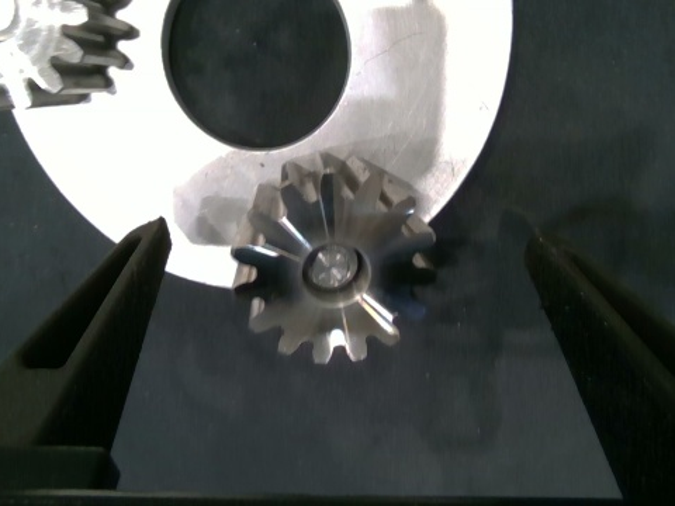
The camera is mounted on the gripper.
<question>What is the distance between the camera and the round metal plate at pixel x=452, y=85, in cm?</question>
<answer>12.9 cm</answer>
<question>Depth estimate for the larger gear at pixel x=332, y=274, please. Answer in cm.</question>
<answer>11.0 cm</answer>
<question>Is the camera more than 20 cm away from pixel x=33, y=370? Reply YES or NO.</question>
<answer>NO</answer>
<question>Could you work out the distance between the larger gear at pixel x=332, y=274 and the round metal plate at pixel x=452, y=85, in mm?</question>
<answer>65 mm</answer>
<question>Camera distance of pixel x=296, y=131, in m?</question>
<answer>0.133 m</answer>
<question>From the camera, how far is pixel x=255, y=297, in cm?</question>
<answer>11.0 cm</answer>
